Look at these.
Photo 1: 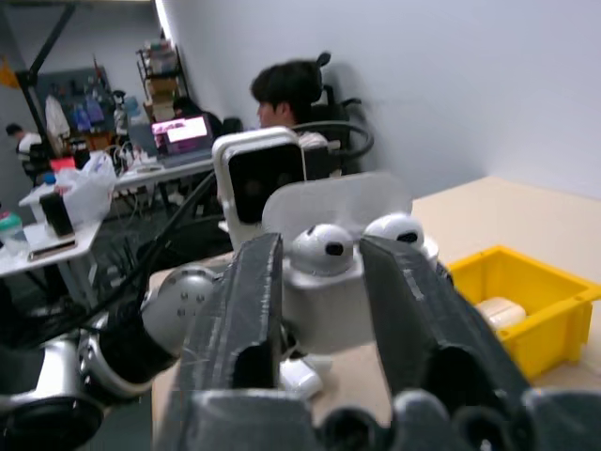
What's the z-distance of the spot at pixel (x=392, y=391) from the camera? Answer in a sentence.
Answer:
The distance from the camera to the spot at pixel (x=392, y=391) comes out to 3 inches.
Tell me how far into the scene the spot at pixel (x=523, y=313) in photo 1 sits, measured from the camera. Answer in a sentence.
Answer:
Measured from the camera, the spot at pixel (x=523, y=313) in photo 1 is 15 inches away.
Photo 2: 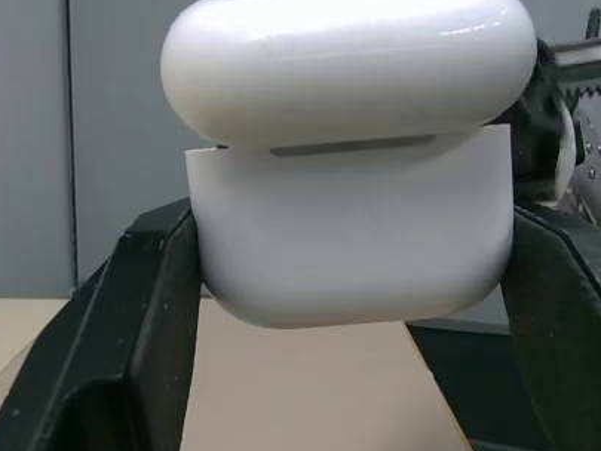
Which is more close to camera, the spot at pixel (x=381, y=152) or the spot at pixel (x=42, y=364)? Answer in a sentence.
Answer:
Comparing how far the spot at pixel (x=381, y=152) and the spot at pixel (x=42, y=364) are from the camera, the nearer is the spot at pixel (x=42, y=364).
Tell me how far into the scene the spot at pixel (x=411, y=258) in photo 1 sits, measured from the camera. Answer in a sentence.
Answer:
The spot at pixel (x=411, y=258) in photo 1 lies at roughly 3 inches from the camera.
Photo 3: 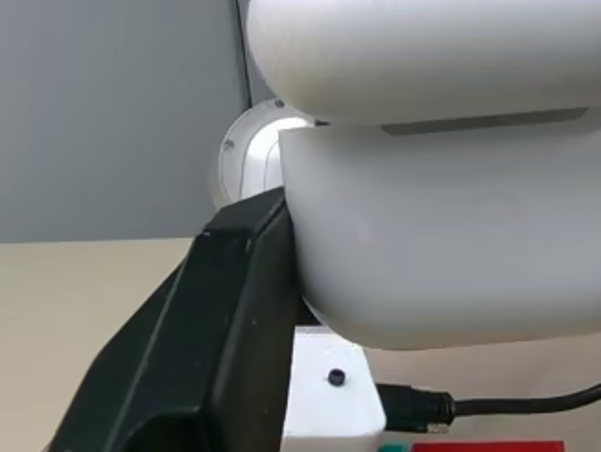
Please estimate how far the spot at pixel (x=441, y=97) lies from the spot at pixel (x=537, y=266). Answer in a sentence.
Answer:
Measured in 3D, the distance from the spot at pixel (x=441, y=97) to the spot at pixel (x=537, y=266) is 1 inch.
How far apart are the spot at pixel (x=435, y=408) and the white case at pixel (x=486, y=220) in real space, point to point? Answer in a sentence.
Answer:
In the real scene, the spot at pixel (x=435, y=408) and the white case at pixel (x=486, y=220) are separated by 8 inches, point to point.
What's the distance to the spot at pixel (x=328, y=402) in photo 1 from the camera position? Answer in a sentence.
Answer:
Along the camera's viewing axis, the spot at pixel (x=328, y=402) in photo 1 is 13 inches out.
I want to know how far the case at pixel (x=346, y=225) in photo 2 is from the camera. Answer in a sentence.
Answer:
Relative to the camera, the case at pixel (x=346, y=225) in photo 2 sits at a depth of 3 inches.
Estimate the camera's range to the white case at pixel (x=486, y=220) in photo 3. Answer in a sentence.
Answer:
Measured from the camera, the white case at pixel (x=486, y=220) in photo 3 is 3 inches away.
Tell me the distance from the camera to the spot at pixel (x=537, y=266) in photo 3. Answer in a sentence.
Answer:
Measured from the camera, the spot at pixel (x=537, y=266) in photo 3 is 3 inches away.
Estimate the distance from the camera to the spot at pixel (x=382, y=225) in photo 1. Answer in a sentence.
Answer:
As far as I can tell, the spot at pixel (x=382, y=225) in photo 1 is 5 inches from the camera.
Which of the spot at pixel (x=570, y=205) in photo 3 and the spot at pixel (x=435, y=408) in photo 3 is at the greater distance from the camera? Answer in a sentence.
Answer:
Of the two, the spot at pixel (x=570, y=205) in photo 3 and the spot at pixel (x=435, y=408) in photo 3, the farther is the spot at pixel (x=435, y=408) in photo 3.
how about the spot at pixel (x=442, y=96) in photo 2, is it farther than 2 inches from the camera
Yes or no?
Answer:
yes
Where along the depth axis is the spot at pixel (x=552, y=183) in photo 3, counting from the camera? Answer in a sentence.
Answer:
Relative to the camera, the spot at pixel (x=552, y=183) in photo 3 sits at a depth of 3 inches.
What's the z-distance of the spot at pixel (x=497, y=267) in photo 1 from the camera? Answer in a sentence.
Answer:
Relative to the camera, the spot at pixel (x=497, y=267) in photo 1 sits at a depth of 16 inches.
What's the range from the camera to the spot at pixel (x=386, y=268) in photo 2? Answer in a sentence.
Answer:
The estimated depth of the spot at pixel (x=386, y=268) in photo 2 from the camera is 3 inches.
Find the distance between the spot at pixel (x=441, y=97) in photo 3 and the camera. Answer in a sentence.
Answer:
From the lens, the spot at pixel (x=441, y=97) in photo 3 is about 3 inches away.
